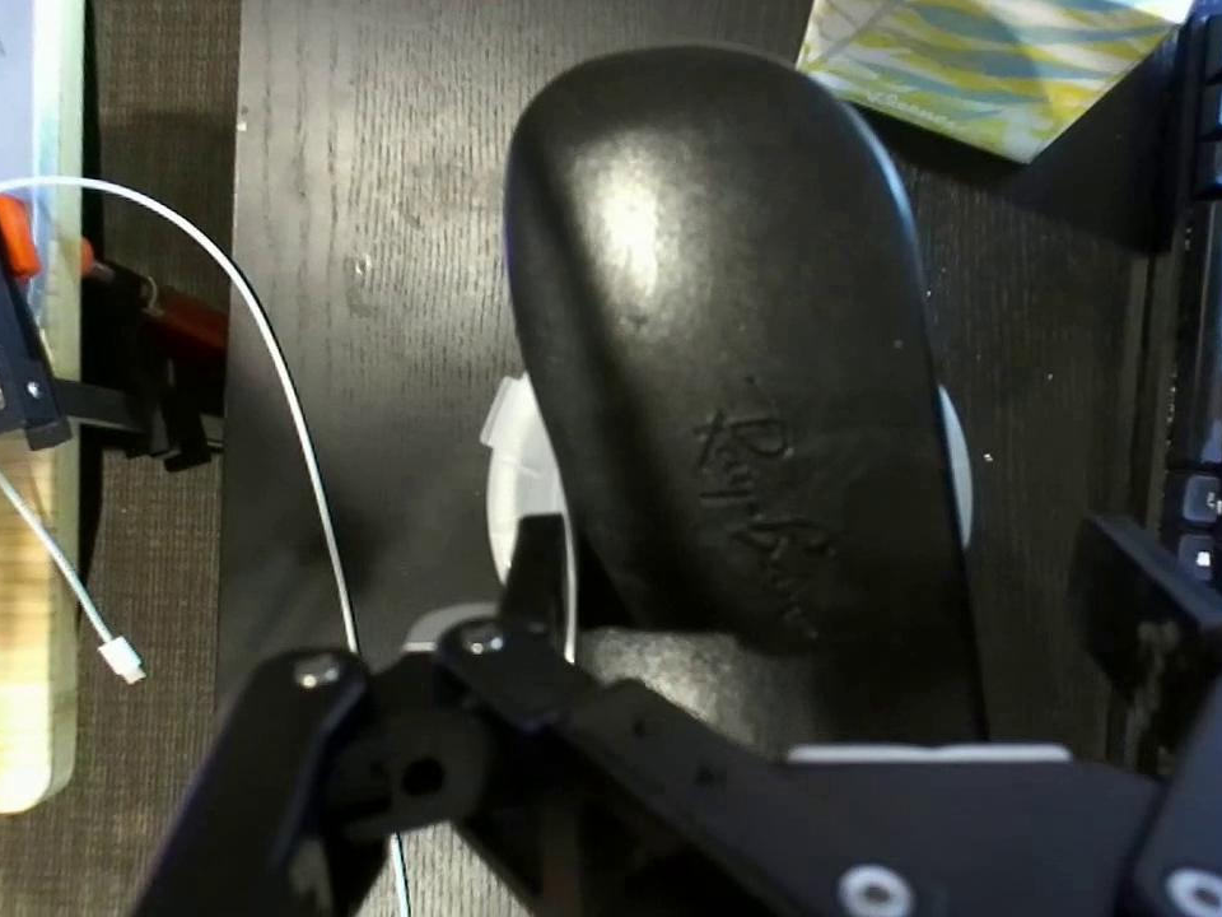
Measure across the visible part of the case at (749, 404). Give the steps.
True span: about 6.1 cm
Edges: (553, 438), (936, 373)
Apparent span = sqrt((936 - 553)^2 + (438 - 373)^2) = 388 px
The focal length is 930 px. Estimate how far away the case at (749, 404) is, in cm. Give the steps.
Distance from the camera = focal length * true span / apparent span = 930 * 6.1 / 388 = 14.6 cm
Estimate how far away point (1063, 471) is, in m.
0.404
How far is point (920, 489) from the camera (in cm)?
14.5
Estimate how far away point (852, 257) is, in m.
0.142
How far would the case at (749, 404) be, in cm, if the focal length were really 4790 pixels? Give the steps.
Distance from the camera = focal length * true span / apparent span = 4790 * 6.1 / 388 = 75.3 cm
